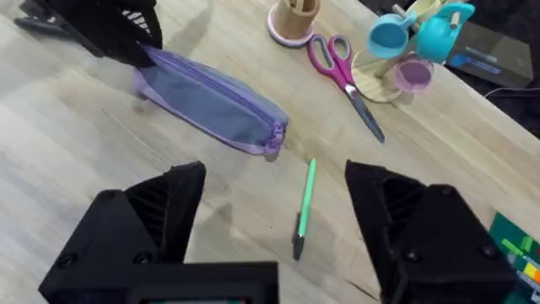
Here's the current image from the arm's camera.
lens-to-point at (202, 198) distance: 42 cm.
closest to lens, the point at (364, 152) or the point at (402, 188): The point at (402, 188).
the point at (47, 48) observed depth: 43 cm.
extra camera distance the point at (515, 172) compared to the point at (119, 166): 14 cm.
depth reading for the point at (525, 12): 196 cm.
